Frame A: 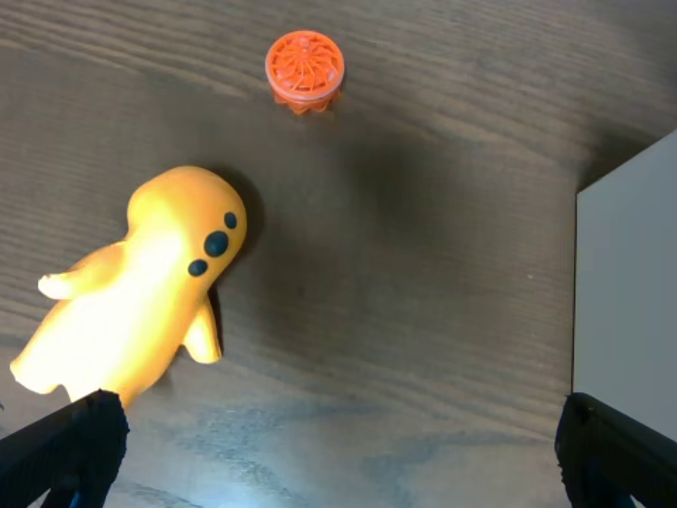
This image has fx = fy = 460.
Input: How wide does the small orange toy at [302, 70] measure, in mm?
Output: around 50 mm
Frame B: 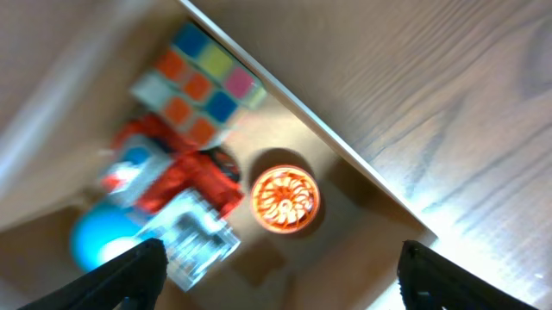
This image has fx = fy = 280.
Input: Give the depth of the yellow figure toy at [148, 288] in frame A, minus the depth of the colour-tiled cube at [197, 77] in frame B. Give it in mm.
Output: 55 mm
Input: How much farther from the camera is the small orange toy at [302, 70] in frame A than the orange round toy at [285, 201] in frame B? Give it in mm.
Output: 84 mm
